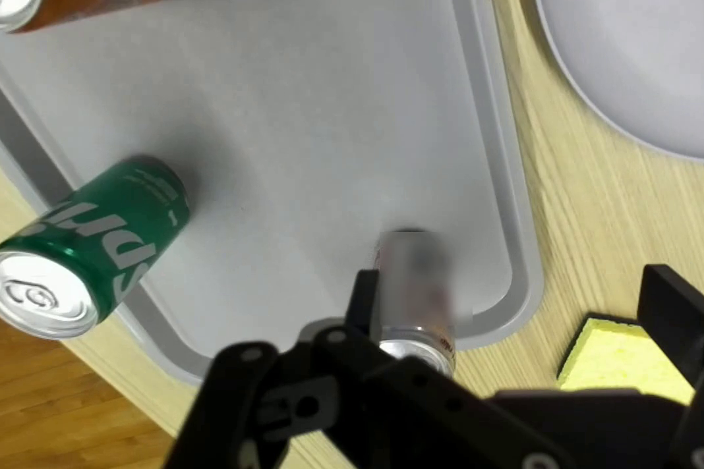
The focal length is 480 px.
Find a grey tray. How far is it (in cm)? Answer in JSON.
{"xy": [291, 132], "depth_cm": 29.3}
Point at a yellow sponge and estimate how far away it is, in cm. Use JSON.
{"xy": [617, 361], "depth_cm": 36.4}
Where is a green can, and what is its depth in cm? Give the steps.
Pixel: (126, 204)
Edge pixels: (58, 205), (123, 297)
Size in the image = √((123 − 58)² + (297 − 205)²) = 113 px
Real size ≈ 5.7 cm
Depth = focal length × real size / size in the image = 480 × 5.7 / 113 = 24.2 cm
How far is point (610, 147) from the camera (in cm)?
29.7
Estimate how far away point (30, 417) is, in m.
1.573
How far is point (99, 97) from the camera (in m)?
0.284
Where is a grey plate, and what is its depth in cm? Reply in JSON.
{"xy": [700, 73], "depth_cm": 26.9}
